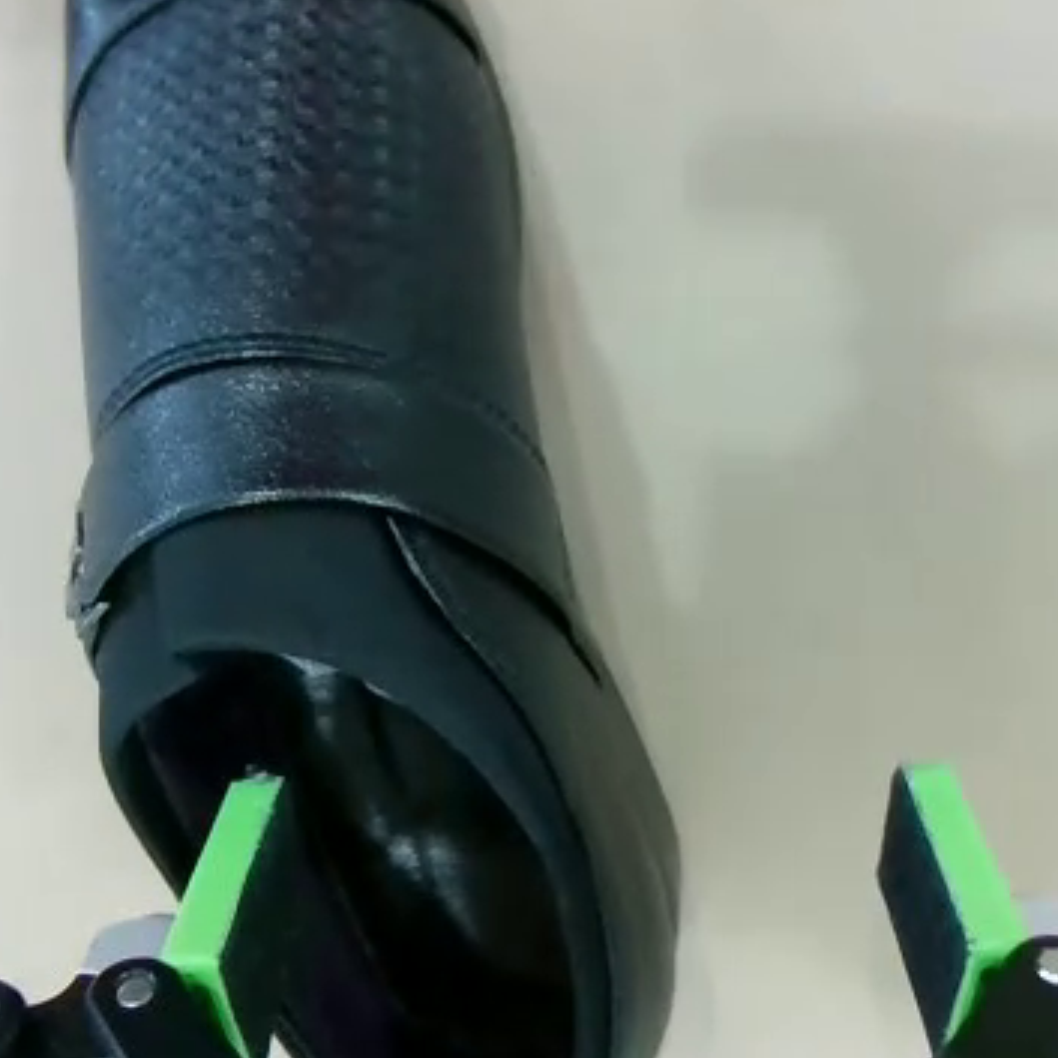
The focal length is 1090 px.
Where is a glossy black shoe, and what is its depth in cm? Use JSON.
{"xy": [322, 582], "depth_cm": 12.5}
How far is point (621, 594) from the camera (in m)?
0.221
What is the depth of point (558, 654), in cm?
14.5
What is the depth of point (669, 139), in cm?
20.1
